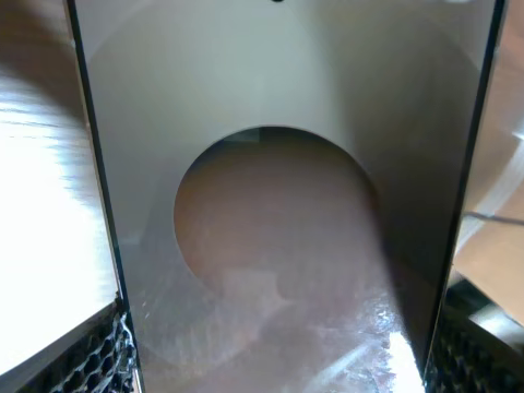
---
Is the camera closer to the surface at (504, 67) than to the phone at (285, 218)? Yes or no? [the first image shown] No
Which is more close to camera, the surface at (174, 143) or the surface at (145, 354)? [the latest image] surface at (174, 143)
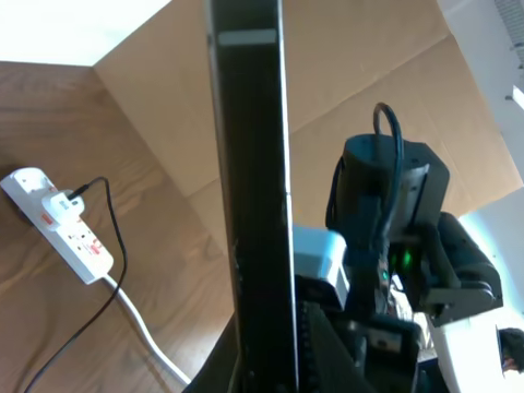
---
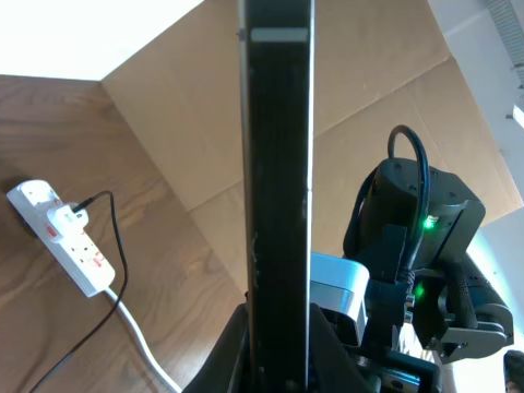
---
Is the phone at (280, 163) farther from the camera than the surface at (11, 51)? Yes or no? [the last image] No
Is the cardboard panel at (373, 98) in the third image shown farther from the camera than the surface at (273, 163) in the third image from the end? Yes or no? Yes
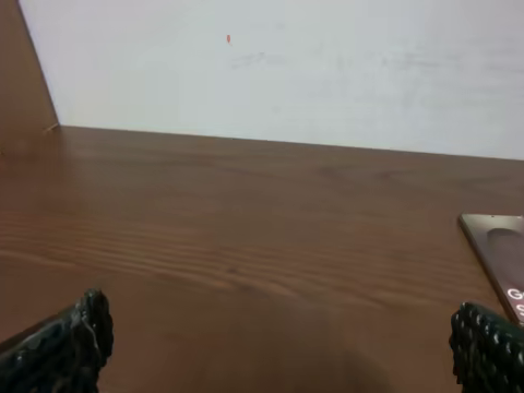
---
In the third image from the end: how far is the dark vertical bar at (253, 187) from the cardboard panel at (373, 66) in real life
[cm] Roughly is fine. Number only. 84
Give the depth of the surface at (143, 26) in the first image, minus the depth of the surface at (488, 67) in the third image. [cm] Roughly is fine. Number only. -283
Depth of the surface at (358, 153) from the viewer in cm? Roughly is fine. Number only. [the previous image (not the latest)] 87
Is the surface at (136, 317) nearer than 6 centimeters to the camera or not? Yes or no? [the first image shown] No
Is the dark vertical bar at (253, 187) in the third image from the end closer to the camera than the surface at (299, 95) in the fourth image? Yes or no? Yes
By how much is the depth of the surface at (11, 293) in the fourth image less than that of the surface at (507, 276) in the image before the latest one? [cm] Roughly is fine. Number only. 296
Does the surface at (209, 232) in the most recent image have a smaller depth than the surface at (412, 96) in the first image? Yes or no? No
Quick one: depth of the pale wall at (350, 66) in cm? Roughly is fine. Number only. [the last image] 54
